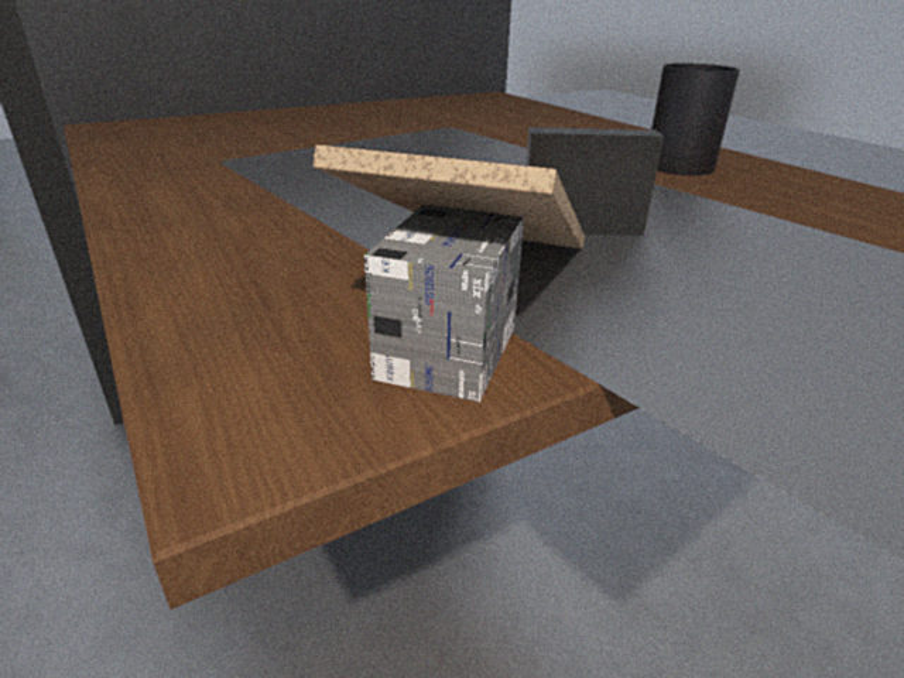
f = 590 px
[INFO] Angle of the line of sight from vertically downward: 59°
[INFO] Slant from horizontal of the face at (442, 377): 90°
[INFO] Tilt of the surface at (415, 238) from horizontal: 0°
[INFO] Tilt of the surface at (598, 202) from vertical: 0°
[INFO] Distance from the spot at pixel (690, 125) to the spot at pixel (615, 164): 0.214 metres
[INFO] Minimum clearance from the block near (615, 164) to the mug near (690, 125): 0.180 metres
